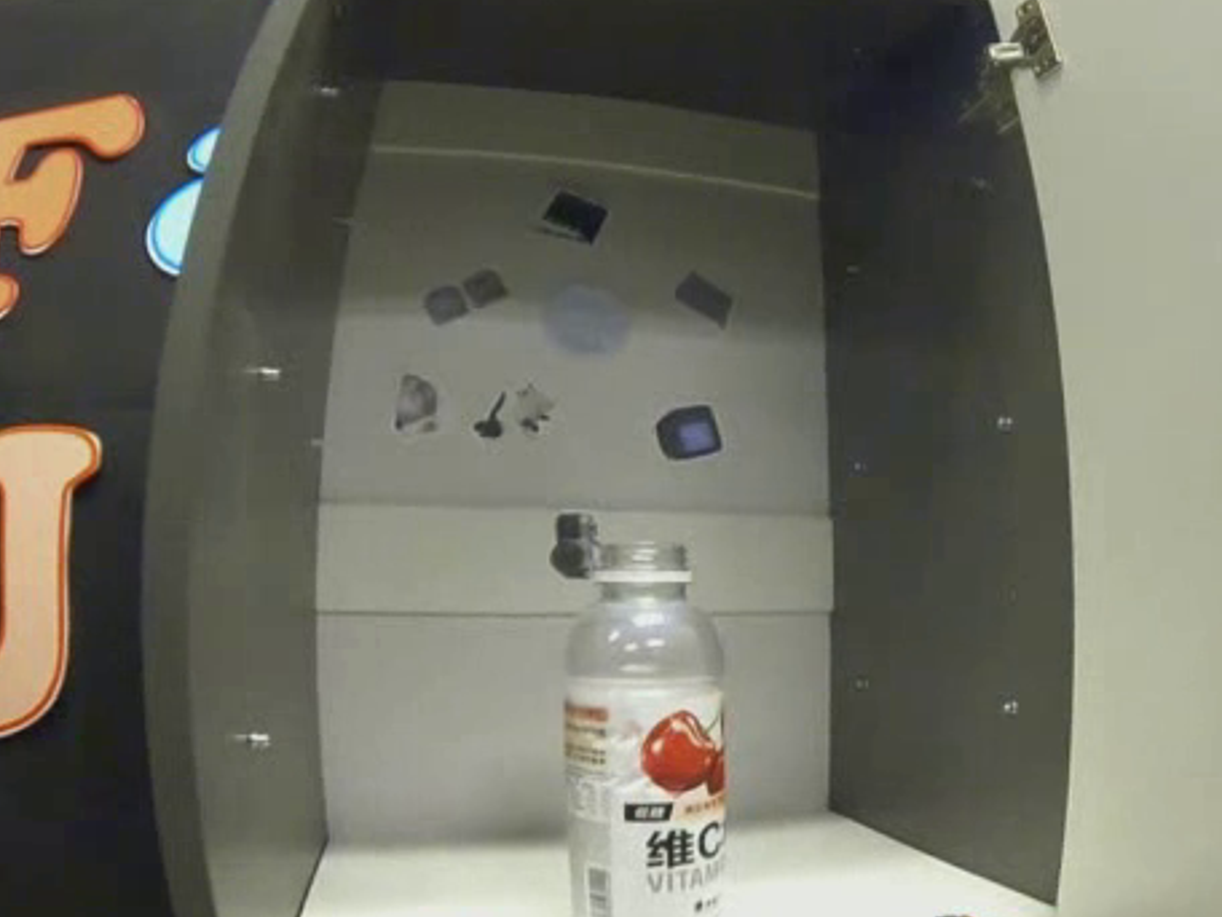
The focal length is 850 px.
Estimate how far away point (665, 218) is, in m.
0.60
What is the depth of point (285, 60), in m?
0.24
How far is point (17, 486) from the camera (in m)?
0.56
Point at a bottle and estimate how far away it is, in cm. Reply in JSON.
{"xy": [641, 658], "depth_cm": 31.9}
